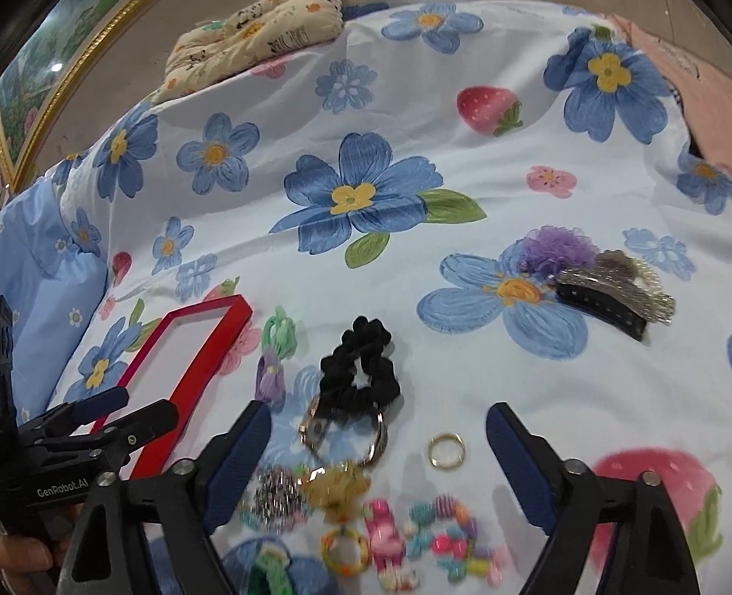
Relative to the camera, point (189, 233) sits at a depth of 562 millimeters.
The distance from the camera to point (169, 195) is 534 millimeters.
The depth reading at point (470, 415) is 178 millimeters.
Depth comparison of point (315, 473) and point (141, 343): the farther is point (141, 343).
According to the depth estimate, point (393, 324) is 260 millimeters from the camera.
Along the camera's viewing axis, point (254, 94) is 449 millimeters out.
